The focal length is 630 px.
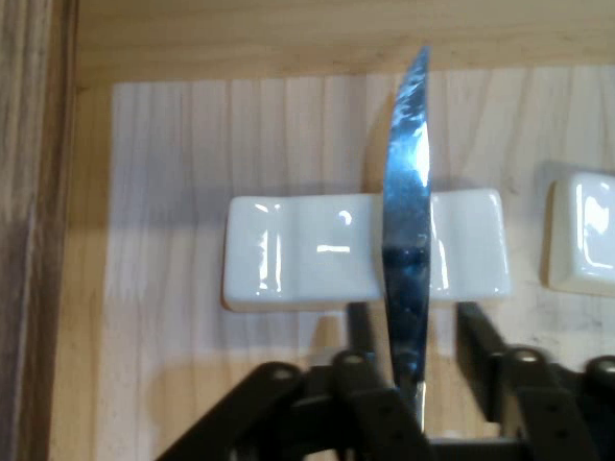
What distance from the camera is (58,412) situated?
0.25m

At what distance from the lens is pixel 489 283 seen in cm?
23.0

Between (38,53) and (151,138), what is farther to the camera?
(151,138)

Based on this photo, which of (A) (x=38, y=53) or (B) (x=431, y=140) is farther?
(B) (x=431, y=140)

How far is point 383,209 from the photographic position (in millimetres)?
235

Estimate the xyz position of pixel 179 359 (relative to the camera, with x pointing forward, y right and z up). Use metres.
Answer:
(0.249, -0.051, -0.051)

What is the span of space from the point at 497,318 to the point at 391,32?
0.12 meters

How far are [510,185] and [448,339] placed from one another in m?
0.07

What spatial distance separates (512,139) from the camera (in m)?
0.26

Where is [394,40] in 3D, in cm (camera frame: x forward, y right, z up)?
(24.1, 3.3, 7.2)

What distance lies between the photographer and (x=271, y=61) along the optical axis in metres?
0.26

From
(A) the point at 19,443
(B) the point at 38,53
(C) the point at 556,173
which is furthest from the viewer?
(C) the point at 556,173

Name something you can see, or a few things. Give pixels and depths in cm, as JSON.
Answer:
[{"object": "knife", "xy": [408, 239], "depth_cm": 23.1}]

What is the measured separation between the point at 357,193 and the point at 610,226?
9.4cm

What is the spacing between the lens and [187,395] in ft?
0.81

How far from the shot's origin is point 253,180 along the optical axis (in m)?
0.26

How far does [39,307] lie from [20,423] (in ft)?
0.09

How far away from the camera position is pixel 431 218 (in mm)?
237
